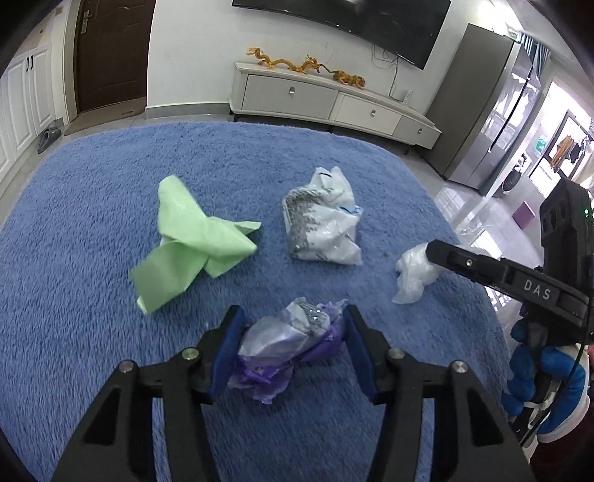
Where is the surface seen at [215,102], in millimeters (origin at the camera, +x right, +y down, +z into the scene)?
(-536, -1013, 1262)

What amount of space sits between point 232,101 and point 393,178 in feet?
4.198

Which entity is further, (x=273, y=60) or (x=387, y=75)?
(x=387, y=75)

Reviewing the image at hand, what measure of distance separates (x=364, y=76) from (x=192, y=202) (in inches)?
73.64

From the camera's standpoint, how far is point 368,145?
1.086 ft

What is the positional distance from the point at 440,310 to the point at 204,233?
0.197 m

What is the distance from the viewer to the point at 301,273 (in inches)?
6.20

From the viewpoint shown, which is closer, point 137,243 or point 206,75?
point 137,243

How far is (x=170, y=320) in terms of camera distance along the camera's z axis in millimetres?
115

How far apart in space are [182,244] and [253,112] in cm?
133.9

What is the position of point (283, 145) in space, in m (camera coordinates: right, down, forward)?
(-0.013, -0.127, 0.258)

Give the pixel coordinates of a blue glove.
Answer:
[564,365]

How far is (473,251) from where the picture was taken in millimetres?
138

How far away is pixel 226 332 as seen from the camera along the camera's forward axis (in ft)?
0.291

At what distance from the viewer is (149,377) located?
62mm

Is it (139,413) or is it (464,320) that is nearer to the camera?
(139,413)

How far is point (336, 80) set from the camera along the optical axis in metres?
1.232

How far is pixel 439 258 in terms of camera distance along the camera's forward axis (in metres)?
0.147
